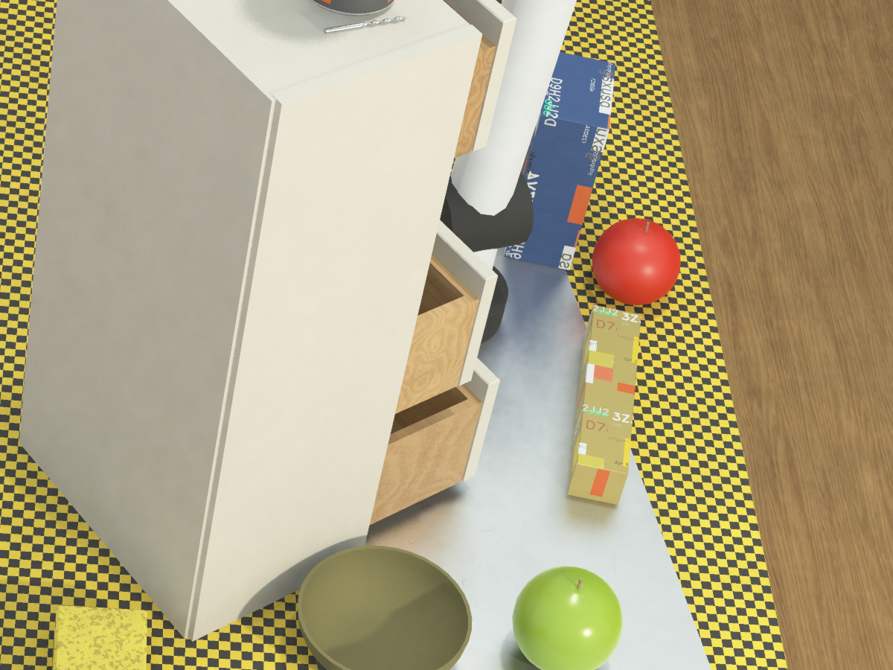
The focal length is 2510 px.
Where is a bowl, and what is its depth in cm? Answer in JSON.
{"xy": [383, 612], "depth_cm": 193.5}
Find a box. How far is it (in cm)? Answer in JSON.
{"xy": [565, 158], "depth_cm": 218.6}
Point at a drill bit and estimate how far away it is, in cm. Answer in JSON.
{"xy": [362, 24], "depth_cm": 160.7}
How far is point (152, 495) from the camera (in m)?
1.849
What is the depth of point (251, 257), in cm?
162.9
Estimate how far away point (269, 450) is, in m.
1.785
